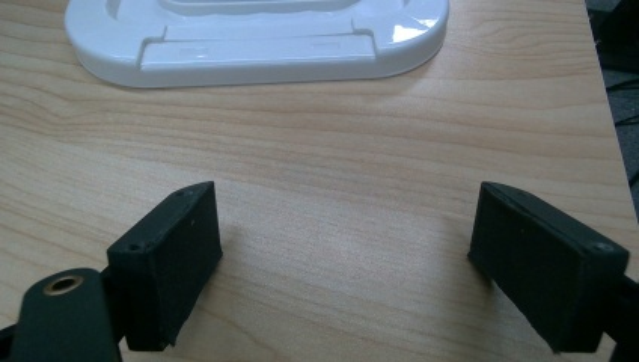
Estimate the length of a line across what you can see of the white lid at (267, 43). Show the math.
Real span ≈ 15.2 cm
Opposite edges: (73, 43), (442, 43)
Span in the image = 442 − 73 = 369 px
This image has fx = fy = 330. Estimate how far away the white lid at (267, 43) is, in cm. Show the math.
Distance = focal length × real span / span in the image = 330 × 15.2 / 369 = 13.6 cm
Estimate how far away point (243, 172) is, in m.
0.116
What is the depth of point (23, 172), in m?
0.116
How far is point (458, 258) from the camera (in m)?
0.101
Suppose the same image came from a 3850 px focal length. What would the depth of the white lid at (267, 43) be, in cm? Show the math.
Distance = focal length × real span / span in the image = 3850 × 15.2 / 369 = 158.6 cm
